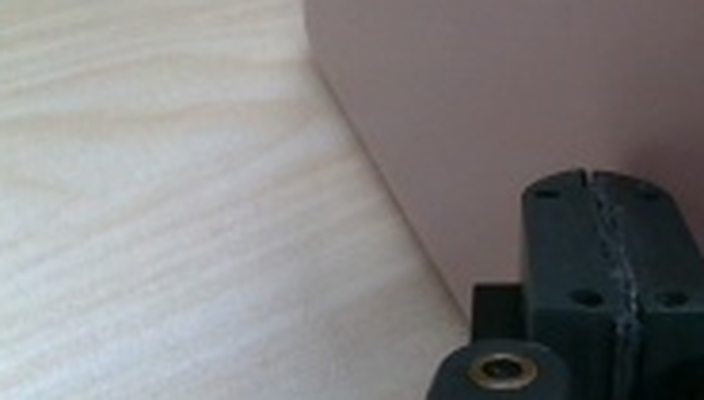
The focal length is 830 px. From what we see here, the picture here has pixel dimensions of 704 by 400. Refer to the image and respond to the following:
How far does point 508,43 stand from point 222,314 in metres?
0.092

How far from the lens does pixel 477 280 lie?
0.167m

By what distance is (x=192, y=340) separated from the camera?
175mm

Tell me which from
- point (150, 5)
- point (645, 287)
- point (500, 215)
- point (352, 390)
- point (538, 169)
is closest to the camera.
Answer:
point (645, 287)

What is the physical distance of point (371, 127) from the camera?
0.188 m

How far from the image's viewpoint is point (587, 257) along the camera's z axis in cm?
8.6

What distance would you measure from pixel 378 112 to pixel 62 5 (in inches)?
3.59

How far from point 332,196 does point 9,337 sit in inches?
2.73

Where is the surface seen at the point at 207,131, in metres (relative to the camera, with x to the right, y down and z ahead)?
(-0.032, -0.016, 0.203)

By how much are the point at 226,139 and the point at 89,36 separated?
4.5cm

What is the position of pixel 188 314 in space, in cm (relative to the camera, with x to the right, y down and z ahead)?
(-3.2, 2.3, 17.8)

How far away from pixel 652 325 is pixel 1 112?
0.169 meters

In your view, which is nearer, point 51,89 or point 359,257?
point 359,257

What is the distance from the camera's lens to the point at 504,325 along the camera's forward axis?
89 millimetres

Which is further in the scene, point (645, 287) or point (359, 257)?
point (359, 257)

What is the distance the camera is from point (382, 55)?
17.0 centimetres

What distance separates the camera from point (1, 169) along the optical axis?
19.5 centimetres

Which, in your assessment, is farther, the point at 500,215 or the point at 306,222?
the point at 306,222

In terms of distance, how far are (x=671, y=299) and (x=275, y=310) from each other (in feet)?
0.366

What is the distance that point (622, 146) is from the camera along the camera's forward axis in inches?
3.89

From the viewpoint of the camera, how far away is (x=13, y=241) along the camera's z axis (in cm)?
18.6

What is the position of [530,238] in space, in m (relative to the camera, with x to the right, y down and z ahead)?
(0.020, 0.004, 0.091)

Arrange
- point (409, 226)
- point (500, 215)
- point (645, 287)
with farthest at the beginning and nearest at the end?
point (409, 226) > point (500, 215) > point (645, 287)
